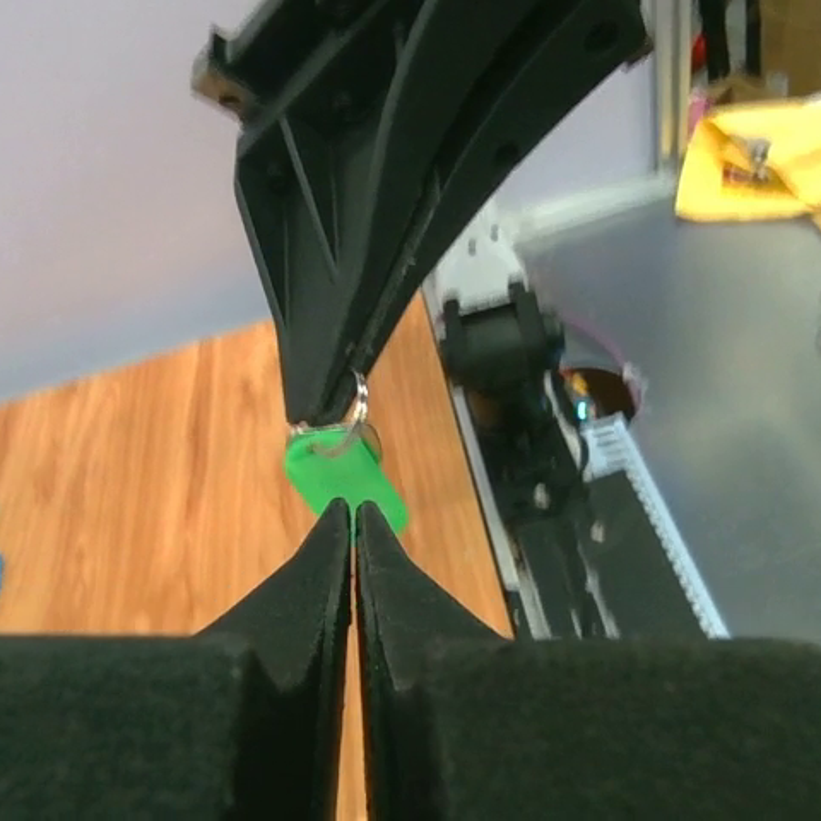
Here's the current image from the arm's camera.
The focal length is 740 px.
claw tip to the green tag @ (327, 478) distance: 3.6 cm.
